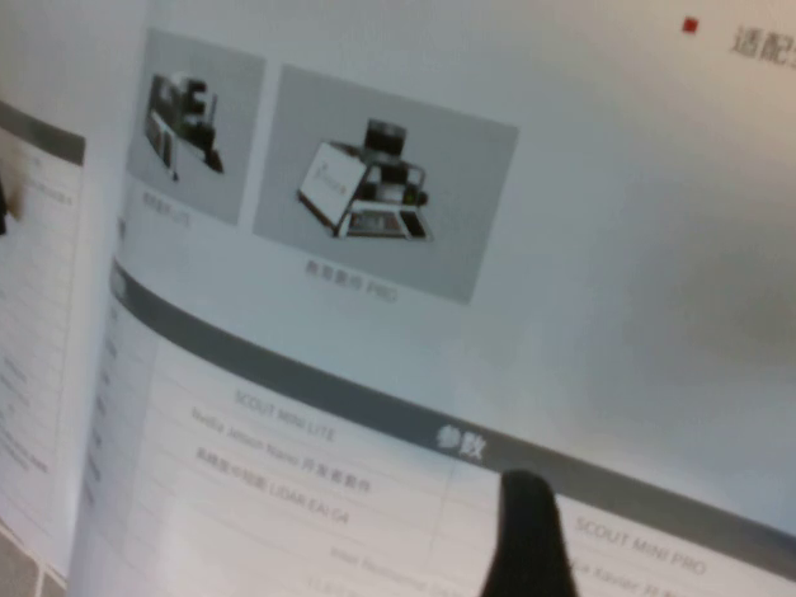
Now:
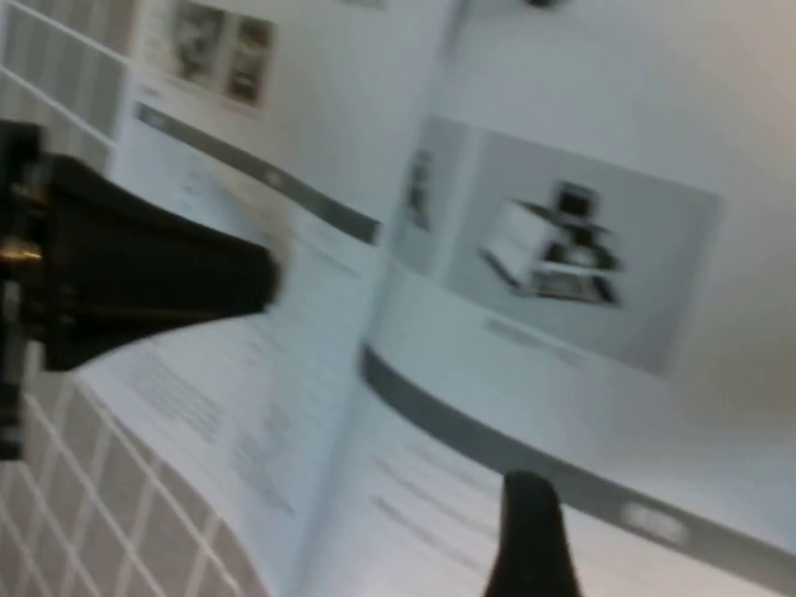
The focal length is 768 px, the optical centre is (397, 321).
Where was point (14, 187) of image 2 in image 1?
out of view
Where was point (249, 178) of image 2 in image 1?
out of view
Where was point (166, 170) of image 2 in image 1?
out of view
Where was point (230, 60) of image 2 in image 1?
out of view
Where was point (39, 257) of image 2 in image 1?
out of view
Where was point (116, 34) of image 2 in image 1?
out of view
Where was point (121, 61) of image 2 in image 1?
out of view
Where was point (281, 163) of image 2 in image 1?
out of view
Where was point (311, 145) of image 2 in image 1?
out of view
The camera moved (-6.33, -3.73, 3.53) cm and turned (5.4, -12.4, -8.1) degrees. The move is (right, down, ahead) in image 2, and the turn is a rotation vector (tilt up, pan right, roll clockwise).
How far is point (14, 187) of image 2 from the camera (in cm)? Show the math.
Match in image 1: out of view, so can't triangulate
Estimated depth ≈ 22.4 cm
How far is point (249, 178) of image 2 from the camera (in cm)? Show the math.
Match in image 1: out of view, so can't triangulate
Estimated depth ≈ 28.8 cm
